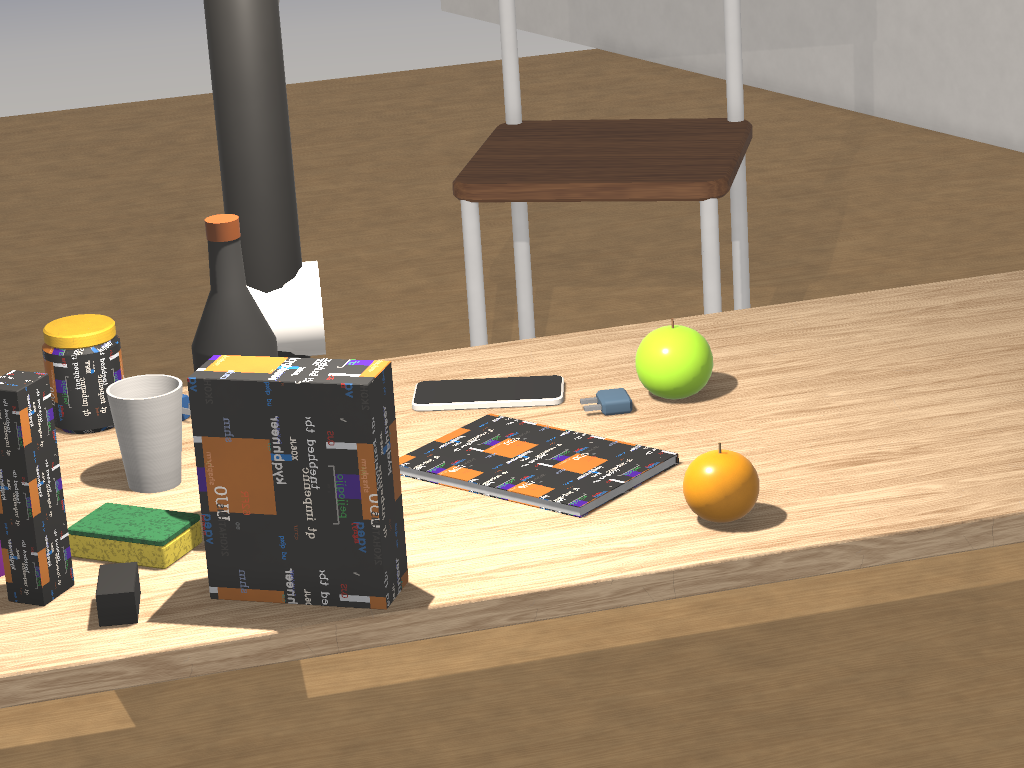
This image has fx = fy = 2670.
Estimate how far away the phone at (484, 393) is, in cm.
275.9
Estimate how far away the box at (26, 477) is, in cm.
233.2
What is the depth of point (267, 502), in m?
2.264
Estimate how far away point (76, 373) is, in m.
2.704
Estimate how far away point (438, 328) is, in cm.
499.9
